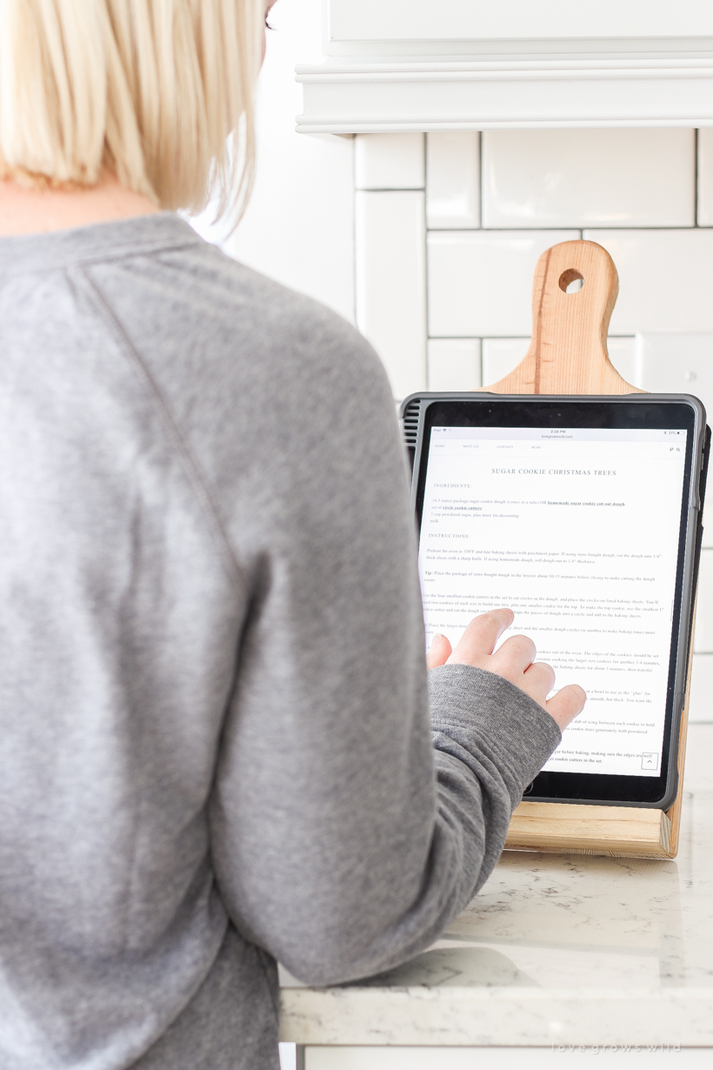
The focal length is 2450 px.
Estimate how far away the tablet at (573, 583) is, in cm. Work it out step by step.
Endpoints: (555, 397), (557, 803)
Actual size ≈ 24.2 cm
Size in the image = √((557 − 555)² + (803 − 397)²) = 406 px
Distance from the camera = focal length × actual size / size in the image = 2450 × 24.2 / 406 = 146.0 cm
